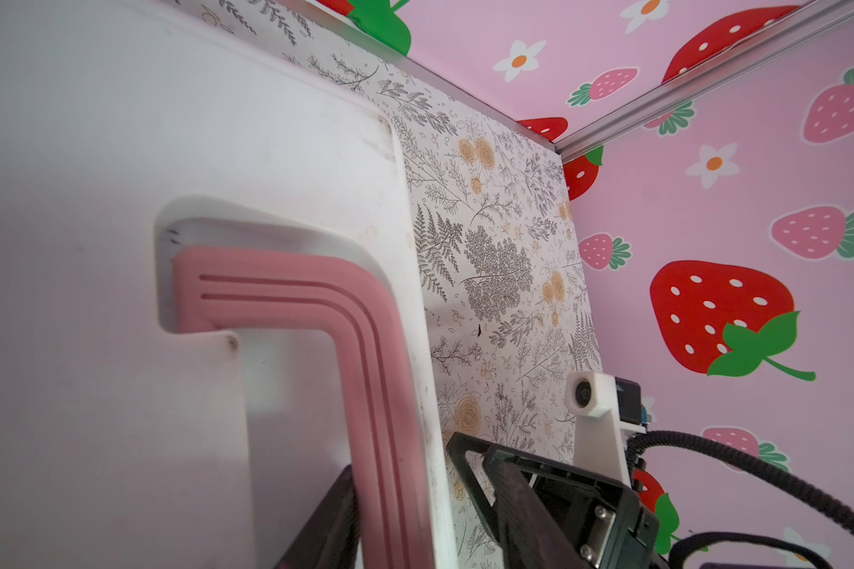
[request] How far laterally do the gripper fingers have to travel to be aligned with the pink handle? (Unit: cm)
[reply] left: 4.5 centimetres
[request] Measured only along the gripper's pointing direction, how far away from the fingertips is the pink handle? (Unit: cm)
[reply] 0.7 centimetres
